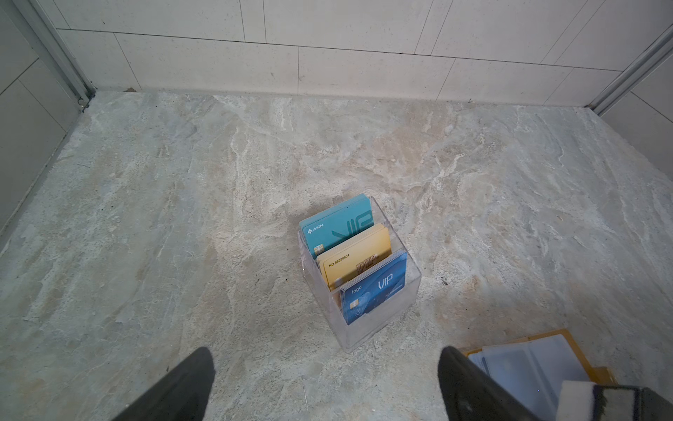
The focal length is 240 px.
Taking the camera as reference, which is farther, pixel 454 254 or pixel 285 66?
pixel 285 66

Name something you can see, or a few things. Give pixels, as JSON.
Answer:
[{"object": "clear acrylic tiered stand", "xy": [375, 327]}]

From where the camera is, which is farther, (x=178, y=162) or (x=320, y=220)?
(x=178, y=162)

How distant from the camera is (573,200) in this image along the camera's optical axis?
1.385 feet

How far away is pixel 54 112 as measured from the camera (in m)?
0.405

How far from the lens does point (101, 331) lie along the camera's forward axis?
0.238 metres

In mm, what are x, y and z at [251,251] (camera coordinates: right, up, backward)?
(-93, -33, -300)

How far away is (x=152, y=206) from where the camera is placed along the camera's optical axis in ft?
1.042

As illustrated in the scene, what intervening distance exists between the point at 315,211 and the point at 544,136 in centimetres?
55.8

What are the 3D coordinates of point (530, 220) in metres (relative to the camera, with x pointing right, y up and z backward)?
(0.339, 0.005, -0.385)

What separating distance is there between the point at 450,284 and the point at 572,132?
541mm

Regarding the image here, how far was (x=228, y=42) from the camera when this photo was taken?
0.432 m

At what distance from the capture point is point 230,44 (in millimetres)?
434

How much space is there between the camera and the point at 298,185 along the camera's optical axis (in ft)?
1.200

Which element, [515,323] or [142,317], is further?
[515,323]

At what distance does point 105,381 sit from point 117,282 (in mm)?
93

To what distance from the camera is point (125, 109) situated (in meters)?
0.407

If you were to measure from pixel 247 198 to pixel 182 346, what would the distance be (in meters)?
0.185
